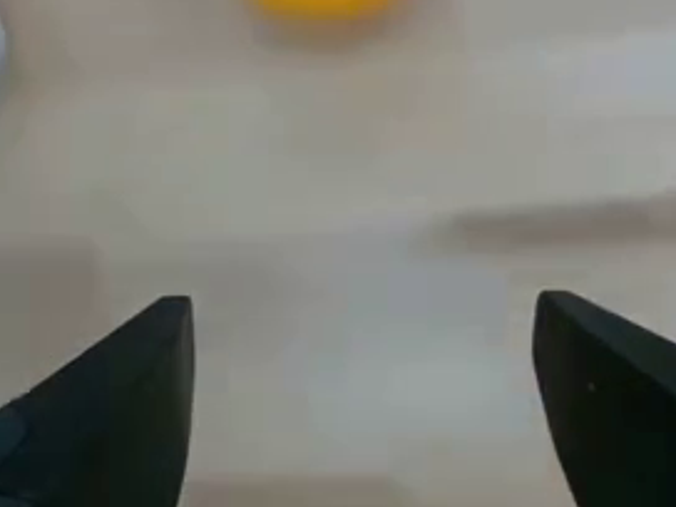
Prompt: How far into the scene is point (324,356), counting from the camera?
Response: 9.4 inches

Prompt: Depth reading at point (475,127)?
Response: 8.7 inches

Prompt: Measure how far point (637,371) and point (351,31) are from each other.
Response: 6.2 inches

Prompt: Is point (637,371) or point (334,16) the nearer one?
Response: Point (637,371)

Prompt: Report the depth value at point (625,125).
Response: 8.5 inches

